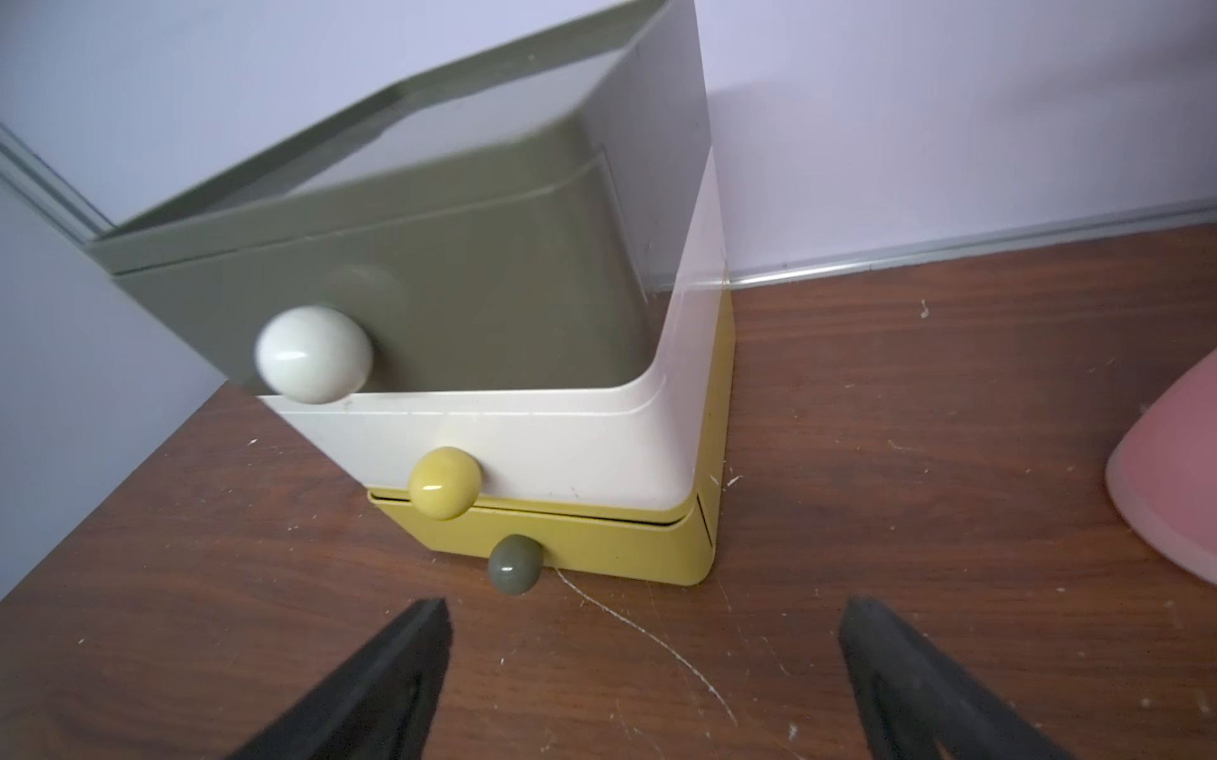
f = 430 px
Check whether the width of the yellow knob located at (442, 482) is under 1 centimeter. No.
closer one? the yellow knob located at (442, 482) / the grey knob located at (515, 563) The yellow knob.
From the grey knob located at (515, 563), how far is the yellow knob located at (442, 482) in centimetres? 7.0 centimeters.
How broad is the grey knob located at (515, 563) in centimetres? 2.8 centimeters.
